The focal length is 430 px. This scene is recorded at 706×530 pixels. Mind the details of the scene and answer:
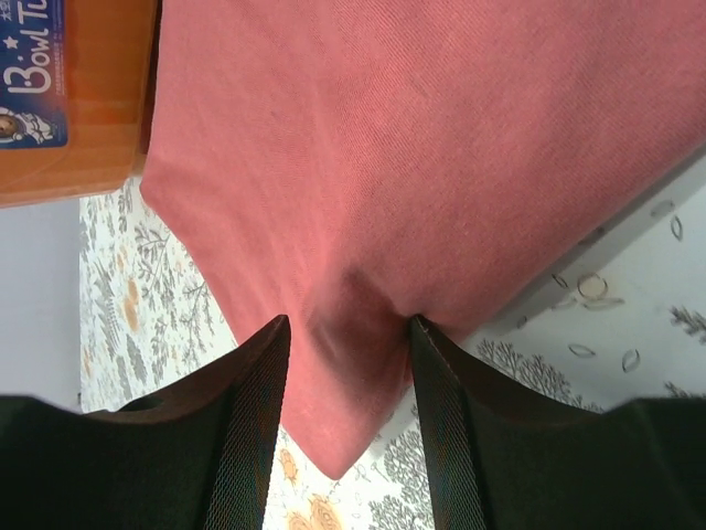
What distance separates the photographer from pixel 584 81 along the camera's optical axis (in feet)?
0.314

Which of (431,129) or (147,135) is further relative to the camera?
(147,135)

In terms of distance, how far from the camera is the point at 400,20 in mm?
121

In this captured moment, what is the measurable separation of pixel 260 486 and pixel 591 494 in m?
0.081

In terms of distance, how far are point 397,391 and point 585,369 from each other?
0.227ft

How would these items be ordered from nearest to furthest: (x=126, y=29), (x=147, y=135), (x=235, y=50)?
(x=235, y=50) → (x=126, y=29) → (x=147, y=135)

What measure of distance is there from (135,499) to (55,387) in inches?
40.13

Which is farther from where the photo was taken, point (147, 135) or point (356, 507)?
point (147, 135)

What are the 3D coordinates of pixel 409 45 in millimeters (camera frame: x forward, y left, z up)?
(121, -16, 63)

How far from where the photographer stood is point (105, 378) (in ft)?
2.130

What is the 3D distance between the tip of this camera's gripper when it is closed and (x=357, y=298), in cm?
1.1

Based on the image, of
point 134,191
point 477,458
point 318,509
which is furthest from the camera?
point 134,191

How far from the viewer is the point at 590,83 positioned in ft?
0.313

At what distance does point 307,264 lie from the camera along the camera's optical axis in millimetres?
182

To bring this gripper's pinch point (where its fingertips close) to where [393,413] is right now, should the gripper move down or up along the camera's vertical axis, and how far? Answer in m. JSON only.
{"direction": "down", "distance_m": 0.043}

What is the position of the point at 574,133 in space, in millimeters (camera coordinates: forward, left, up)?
(100, -51, 32)

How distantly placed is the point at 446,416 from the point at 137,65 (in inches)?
9.81

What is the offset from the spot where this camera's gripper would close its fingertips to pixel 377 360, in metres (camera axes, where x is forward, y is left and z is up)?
(0.011, -0.010, -0.014)

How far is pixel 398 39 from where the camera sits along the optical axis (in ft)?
0.402

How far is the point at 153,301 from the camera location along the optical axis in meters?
0.399

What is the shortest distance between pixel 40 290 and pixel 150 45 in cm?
57.6

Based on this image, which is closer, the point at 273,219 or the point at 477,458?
the point at 477,458

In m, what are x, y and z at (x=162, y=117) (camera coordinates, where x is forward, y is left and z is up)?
(0.230, 0.102, 0.081)

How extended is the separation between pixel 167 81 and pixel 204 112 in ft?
0.100

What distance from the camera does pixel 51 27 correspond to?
199mm

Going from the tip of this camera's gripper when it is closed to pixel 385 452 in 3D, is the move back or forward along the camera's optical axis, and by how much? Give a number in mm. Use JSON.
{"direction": "forward", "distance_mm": 46}

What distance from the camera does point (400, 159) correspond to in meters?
0.132
